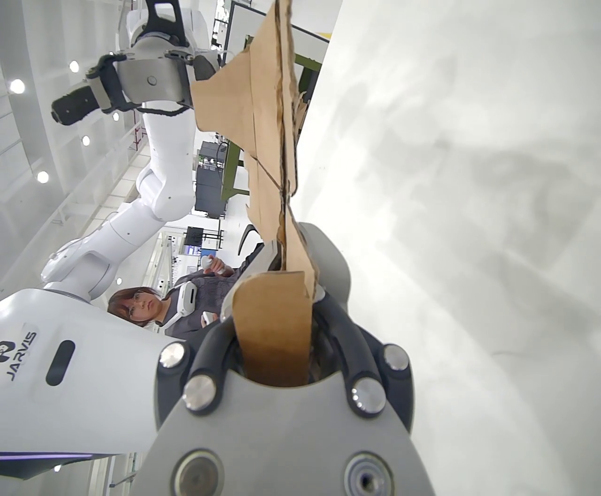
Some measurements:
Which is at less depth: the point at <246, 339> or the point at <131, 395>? The point at <246, 339>
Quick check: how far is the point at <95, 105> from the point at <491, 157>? 353 mm
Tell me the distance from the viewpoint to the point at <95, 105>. 180 mm
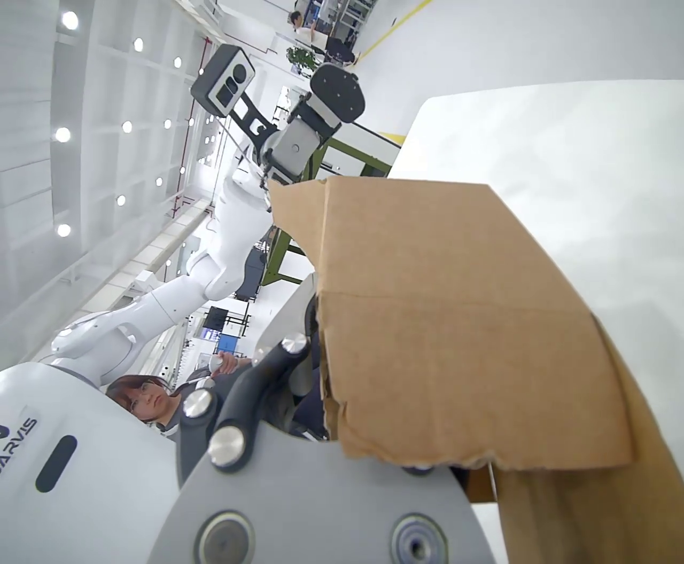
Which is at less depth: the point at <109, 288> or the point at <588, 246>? The point at <588, 246>
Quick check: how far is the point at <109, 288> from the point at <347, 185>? 6864 mm
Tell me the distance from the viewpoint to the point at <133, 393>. 859 mm
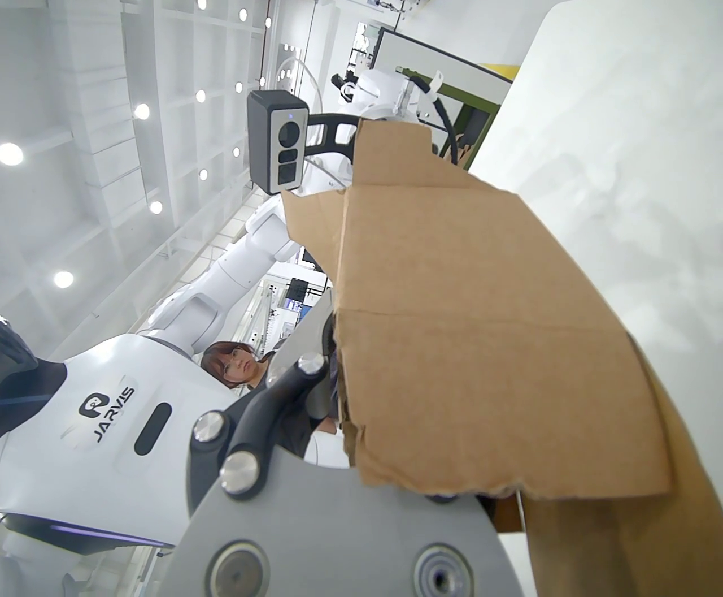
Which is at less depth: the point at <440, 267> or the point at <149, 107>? The point at <440, 267>
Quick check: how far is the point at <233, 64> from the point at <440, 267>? 7498 mm
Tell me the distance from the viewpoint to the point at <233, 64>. 5447 mm
